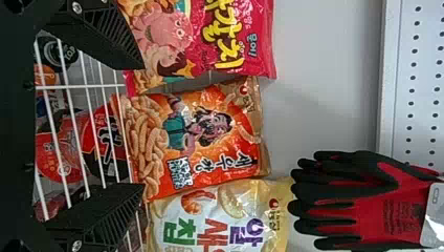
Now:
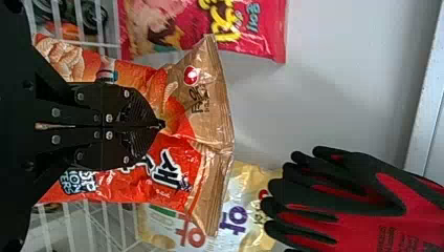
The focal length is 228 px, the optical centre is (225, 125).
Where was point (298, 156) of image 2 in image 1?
[305, 162]
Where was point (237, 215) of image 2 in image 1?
[254, 227]
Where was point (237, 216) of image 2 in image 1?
[254, 228]
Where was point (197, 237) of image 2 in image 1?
out of view
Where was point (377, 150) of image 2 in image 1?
[354, 147]
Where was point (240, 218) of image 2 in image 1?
[257, 229]
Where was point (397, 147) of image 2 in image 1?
[368, 142]
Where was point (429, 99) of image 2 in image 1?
[387, 105]
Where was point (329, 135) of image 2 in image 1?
[317, 141]
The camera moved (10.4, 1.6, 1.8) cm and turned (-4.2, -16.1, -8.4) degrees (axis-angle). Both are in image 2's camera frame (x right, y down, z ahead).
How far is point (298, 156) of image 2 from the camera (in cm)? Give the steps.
In image 1: (305, 162)
Lens distortion: small
Without the rotation = (305, 162) rotated by (4.2, 16.1, 8.4) degrees = (379, 167)
Disparity in x = 379 - 298 = 81 px
Pixels from centre = 379 - 225 = 154 px
Depth = (focal length · move right - pixels from centre · move ahead) / disparity = (228 · 10.4 - 154 · 1.8) / 81 = (2371.2 - 277.2) / 81 = 2094 / 81 = 25.9 cm
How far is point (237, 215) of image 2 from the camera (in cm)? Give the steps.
In image 1: (254, 227)
Lens distortion: small
Without the rotation = (254, 227) rotated by (4.2, 16.1, 8.4) degrees = (306, 222)
Disparity in x = 306 - 237 = 69 px
Pixels from centre = 306 - 225 = 81 px
Depth = (focal length · move right - pixels from centre · move ahead) / disparity = (228 · 10.4 - 81 · 1.8) / 69 = (2371.2 - 145.8) / 69 = 2225.4 / 69 = 32.3 cm
